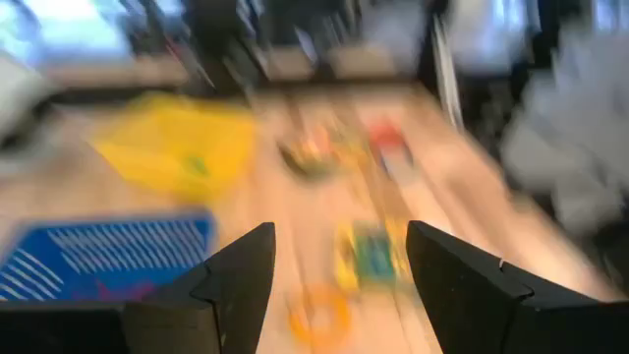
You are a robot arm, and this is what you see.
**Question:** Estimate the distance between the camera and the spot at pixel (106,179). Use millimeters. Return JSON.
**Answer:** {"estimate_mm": 383}

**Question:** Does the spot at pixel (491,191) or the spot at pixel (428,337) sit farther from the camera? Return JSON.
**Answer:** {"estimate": "spot at pixel (491,191)"}

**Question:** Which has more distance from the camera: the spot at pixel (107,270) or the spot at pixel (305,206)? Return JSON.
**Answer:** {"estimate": "spot at pixel (305,206)"}

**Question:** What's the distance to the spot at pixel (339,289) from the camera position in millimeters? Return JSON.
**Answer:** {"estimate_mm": 281}

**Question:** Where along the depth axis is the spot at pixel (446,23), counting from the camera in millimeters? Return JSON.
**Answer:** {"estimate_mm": 516}

